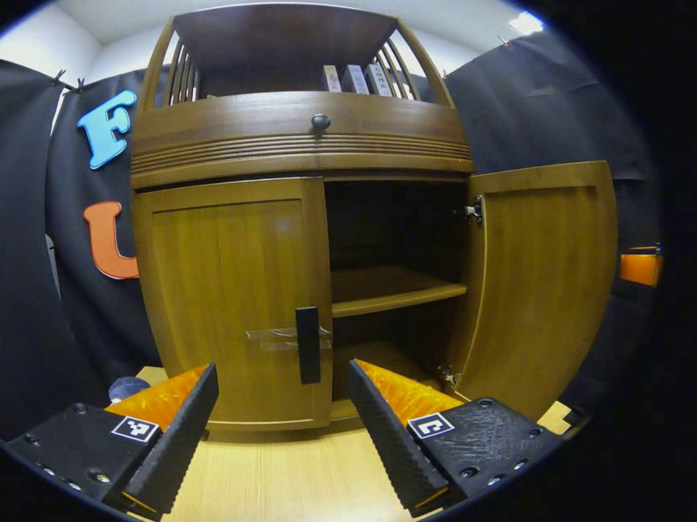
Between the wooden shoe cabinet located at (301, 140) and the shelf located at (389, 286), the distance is 324mm.
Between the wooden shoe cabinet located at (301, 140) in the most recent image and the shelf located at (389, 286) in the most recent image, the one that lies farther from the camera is the shelf.
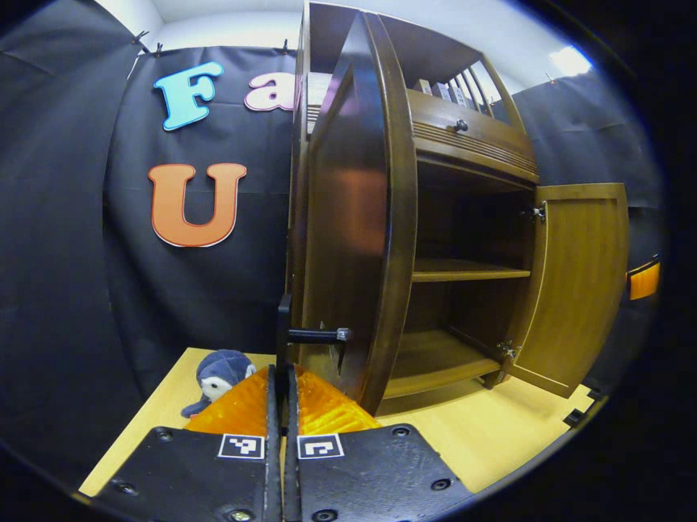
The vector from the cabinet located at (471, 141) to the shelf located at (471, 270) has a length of 277mm.
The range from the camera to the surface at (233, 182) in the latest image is 681mm.
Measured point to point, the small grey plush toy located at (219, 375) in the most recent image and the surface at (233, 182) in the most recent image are 616mm apart.
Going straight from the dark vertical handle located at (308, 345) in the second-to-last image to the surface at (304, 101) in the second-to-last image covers 395mm.
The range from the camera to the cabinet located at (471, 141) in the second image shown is 398mm.
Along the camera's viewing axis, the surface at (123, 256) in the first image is 579mm out.
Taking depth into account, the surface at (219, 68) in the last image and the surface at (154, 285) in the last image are 914mm apart.
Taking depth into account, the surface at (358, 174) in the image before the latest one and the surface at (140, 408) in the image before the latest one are 358mm apart.
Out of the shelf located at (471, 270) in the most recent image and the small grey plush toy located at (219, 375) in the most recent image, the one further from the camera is the shelf.
